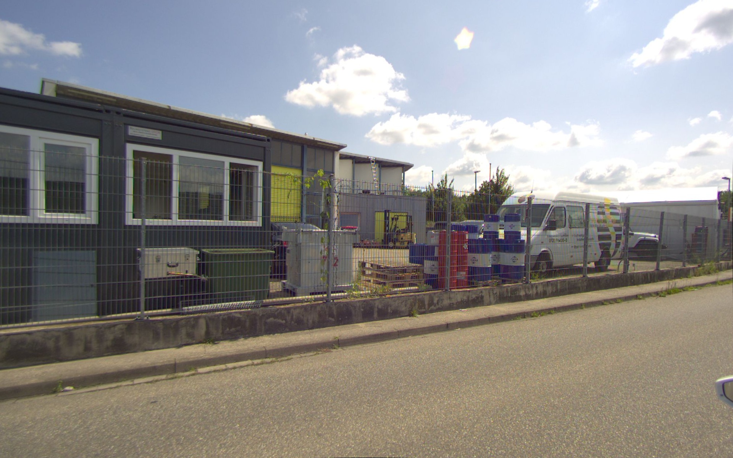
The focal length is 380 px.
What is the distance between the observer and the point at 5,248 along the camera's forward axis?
4.23 metres

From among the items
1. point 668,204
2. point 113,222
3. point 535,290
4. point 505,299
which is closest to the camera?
point 113,222

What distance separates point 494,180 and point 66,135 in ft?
112

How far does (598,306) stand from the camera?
778 cm

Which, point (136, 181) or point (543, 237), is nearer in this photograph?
point (136, 181)

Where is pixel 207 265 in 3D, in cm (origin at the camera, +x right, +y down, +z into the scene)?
(-223, 44, 519)

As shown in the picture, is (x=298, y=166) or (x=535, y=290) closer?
(x=535, y=290)

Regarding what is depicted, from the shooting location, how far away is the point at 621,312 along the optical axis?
7.05 m

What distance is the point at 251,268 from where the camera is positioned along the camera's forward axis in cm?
555

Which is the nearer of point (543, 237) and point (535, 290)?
point (535, 290)

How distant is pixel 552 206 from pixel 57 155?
927cm

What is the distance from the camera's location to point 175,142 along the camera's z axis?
549 cm

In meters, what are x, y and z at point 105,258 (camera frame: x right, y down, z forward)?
(-3.23, 0.31, 4.61)

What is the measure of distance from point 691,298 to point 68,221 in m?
12.2

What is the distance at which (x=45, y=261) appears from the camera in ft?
13.7

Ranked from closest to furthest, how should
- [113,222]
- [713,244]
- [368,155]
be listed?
[113,222] < [713,244] < [368,155]

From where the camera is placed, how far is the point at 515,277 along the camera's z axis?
28.9ft

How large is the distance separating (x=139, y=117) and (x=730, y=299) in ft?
40.8

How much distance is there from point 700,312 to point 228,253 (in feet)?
28.4

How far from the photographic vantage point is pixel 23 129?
14.4 feet

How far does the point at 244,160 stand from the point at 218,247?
69.5 inches

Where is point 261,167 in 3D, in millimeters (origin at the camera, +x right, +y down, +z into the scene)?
(-1837, -1051, 6407)

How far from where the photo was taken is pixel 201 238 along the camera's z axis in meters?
5.05
